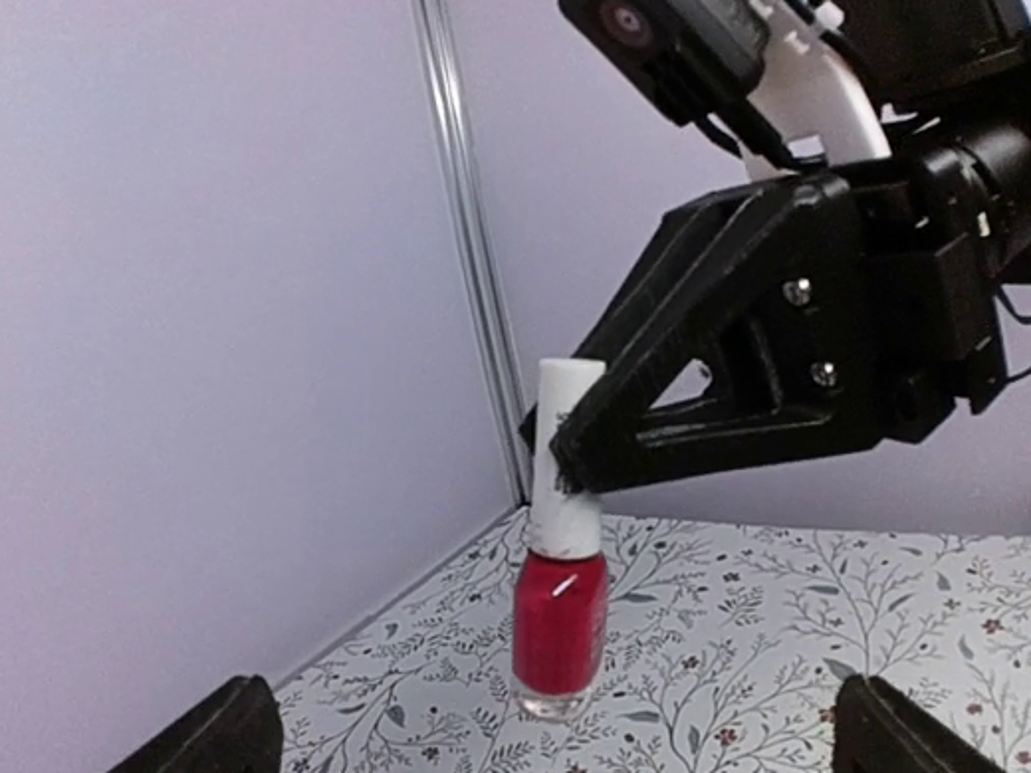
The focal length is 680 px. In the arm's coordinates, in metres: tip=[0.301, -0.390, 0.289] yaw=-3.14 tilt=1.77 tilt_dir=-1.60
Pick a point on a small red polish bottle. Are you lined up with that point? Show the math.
Small red polish bottle: pixel (562, 589)
Where the gripper would land if lowered straight down: below the image
Offset right in the image ≈ 0.001 m
Offset up in the image ≈ 0.050 m
Image right, in the arm's axes = (cos(yaw), sin(yaw)) = (cos(-3.14), sin(-3.14)) = (-1.000, -0.002)
Image up, in the arm's axes = (-sin(yaw), cos(yaw)) = (0.002, -1.000)
Move = offset right × image right + offset up × image up = 0.001 × (-1.000, -0.002) + 0.050 × (0.002, -1.000) = (-0.001, -0.050) m
Target = tip + move = (0.301, -0.390) + (-0.001, -0.050) = (0.300, -0.440) m
Length of the move = √((-0.001)² + (-0.050)²) = 0.050 m
Lined up (within 0.02 m)? 0.050 ≥ 0.02, so no
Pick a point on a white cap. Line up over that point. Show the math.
White cap: pixel (566, 518)
Where the gripper would land if lowered straight down: below the image
Offset right in the image ≈ 0.004 m
Offset up in the image ≈ 0.055 m
Image right, in the arm's axes = (cos(yaw), sin(yaw)) = (cos(-3.14), sin(-3.14)) = (-1.000, -0.002)
Image up, in the arm's axes = (-sin(yaw), cos(yaw)) = (0.002, -1.000)
Move = offset right × image right + offset up × image up = 0.004 × (-1.000, -0.002) + 0.055 × (0.002, -1.000) = (-0.004, -0.055) m
Target = tip + move = (0.301, -0.390) + (-0.004, -0.055) = (0.297, -0.445) m
Length of the move = √((-0.004)² + (-0.055)²) = 0.055 m
Already lined up (within 0.02 m)? 0.055 ≥ 0.02, so no
